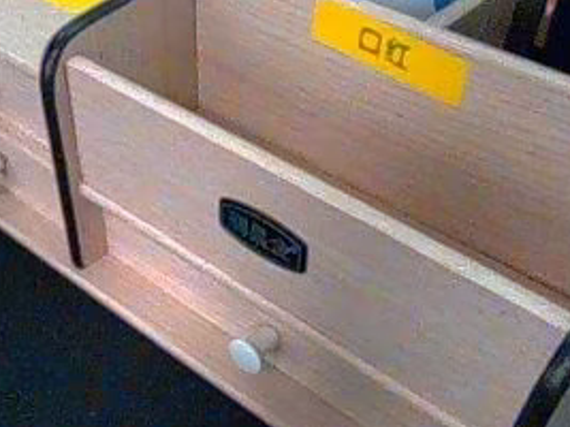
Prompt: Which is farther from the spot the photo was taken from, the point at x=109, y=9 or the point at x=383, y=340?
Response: The point at x=109, y=9

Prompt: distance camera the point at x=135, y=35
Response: Approx. 26.9 centimeters

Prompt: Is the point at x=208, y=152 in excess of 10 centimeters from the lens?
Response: Yes

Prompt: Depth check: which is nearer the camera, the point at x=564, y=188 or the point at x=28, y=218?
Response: The point at x=564, y=188

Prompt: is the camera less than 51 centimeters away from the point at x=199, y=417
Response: Yes

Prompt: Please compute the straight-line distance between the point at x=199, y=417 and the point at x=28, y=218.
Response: Approx. 11.0 centimeters

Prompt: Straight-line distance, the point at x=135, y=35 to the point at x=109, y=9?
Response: Approx. 1.4 centimeters

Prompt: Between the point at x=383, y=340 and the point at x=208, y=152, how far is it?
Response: Approx. 6.7 centimeters

